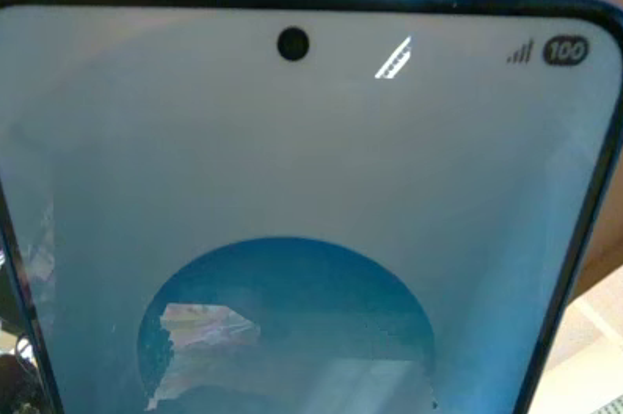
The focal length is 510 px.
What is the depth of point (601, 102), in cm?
5.7
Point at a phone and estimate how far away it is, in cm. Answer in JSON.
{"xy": [297, 173], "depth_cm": 6.2}
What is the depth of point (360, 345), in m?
0.07
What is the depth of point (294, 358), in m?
0.07
